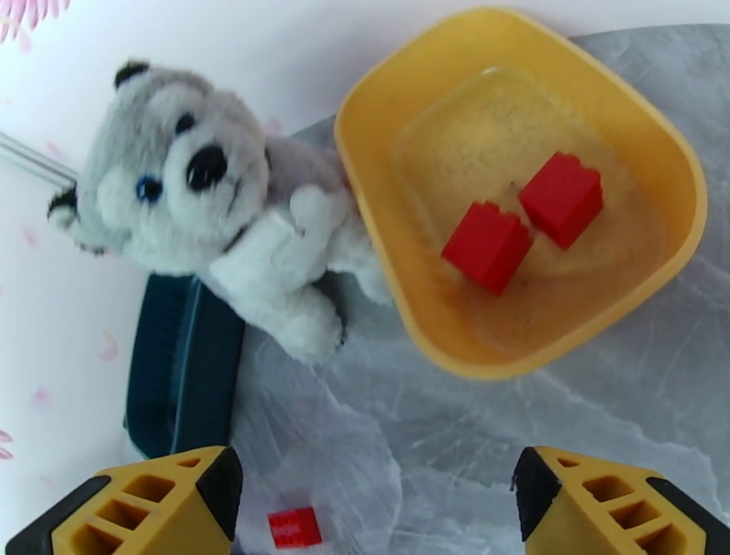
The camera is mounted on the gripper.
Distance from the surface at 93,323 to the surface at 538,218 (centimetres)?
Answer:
I get 72.9 cm.
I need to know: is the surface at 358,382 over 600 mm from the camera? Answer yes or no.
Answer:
No.
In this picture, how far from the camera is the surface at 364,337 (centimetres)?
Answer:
Roughly 27.4 cm.
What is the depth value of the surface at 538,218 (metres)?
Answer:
0.196 m from the camera.
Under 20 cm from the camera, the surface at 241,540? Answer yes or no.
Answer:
No.
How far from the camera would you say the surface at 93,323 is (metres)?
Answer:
About 0.568 m from the camera.
